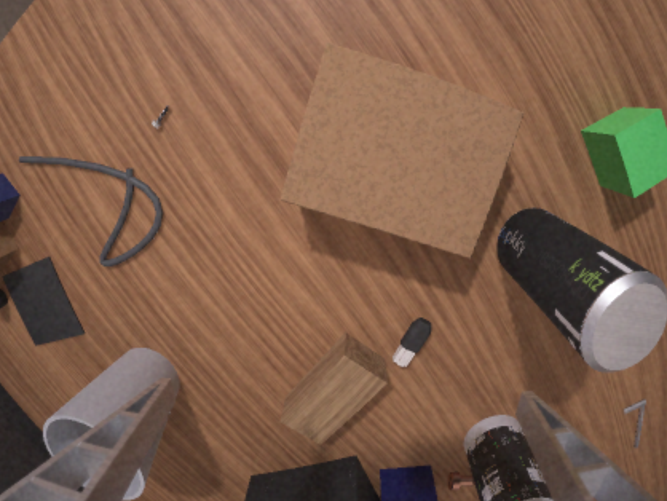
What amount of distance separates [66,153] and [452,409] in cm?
37.9

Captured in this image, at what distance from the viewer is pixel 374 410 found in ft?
1.090

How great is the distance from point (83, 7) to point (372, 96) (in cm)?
23.6

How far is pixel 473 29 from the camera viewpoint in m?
0.237

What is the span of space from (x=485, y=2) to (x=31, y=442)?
624mm

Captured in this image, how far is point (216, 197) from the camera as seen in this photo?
0.280 m

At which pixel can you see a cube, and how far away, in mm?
(631, 150), 212 mm

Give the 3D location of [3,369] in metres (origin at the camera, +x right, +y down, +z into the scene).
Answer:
(-0.367, 0.133, 0.350)

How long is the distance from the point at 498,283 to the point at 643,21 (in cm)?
23.9

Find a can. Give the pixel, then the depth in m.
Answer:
[584,289], 0.164 m

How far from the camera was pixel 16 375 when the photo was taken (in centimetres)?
35.1

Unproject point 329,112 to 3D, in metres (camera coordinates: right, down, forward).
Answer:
(-0.002, -0.070, 0.205)

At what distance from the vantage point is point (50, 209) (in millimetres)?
289

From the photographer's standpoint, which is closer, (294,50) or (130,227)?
(294,50)

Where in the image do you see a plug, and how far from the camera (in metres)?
[412,342], 0.295 metres

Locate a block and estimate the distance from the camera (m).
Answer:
(334, 390), 0.287 m

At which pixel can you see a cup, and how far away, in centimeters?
[107,399], 24.4 centimeters

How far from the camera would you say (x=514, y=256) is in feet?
0.801

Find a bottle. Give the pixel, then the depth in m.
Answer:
[511, 487], 0.254 m

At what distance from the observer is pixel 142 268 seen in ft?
0.986

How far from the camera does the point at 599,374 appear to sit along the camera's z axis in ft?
1.036
